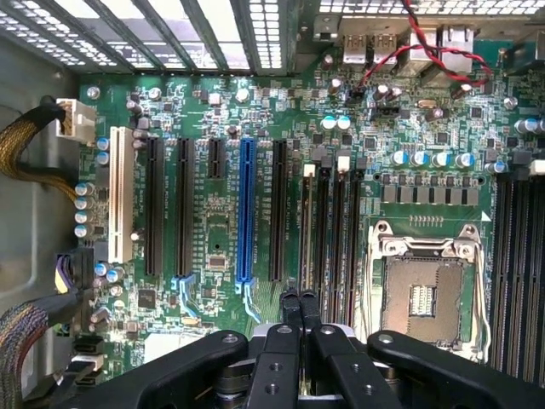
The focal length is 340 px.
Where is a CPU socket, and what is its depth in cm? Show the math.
Location: (423, 294)
Edges: (364, 287), (483, 292)
Apparent span = √((483 - 364)² + (292 - 287)²) = 119 px
Real span ≈ 7.6 cm
Distance from the camera = focal length · real span / apparent span = 340 · 7.6 / 119 = 21.7 cm
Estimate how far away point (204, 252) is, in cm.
22.5
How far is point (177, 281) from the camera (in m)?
0.21
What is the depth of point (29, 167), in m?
0.18
